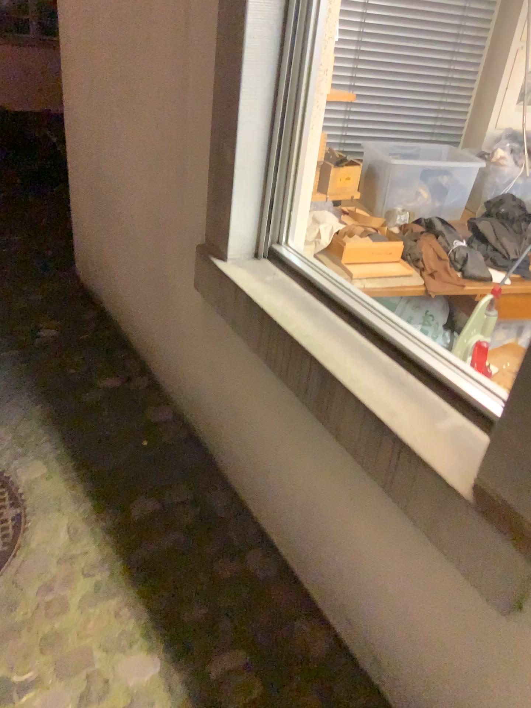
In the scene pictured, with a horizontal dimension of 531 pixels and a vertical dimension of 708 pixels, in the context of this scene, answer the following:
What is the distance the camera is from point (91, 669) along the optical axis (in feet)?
4.22

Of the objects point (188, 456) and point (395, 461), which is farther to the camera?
point (188, 456)

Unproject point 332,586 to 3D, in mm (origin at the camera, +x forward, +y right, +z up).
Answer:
(1381, 159, -565)

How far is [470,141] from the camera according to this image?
130 inches

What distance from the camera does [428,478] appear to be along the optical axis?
3.23 feet

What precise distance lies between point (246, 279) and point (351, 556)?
0.70 metres

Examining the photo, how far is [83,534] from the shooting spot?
5.35 ft

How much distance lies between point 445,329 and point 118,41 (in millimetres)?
1838

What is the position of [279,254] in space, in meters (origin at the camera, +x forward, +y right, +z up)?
(1.61, 0.04, 0.25)

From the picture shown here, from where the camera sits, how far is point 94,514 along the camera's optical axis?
1697 mm

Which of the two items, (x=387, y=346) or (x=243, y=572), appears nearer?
(x=387, y=346)

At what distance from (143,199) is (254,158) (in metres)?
0.74

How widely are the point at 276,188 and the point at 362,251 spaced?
755 mm

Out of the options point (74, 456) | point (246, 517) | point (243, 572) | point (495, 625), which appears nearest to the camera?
point (495, 625)

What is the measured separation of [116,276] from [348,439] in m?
1.76

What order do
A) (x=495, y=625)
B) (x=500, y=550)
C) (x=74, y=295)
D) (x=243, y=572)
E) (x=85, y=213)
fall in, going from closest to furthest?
(x=500, y=550), (x=495, y=625), (x=243, y=572), (x=85, y=213), (x=74, y=295)

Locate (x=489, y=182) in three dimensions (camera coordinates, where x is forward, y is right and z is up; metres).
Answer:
(2.98, 1.14, 0.83)

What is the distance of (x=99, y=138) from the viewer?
2.51 metres

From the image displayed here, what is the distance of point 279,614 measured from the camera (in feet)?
4.72

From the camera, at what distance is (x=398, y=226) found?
256cm

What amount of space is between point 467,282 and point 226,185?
1246mm

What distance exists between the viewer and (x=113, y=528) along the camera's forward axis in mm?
1652
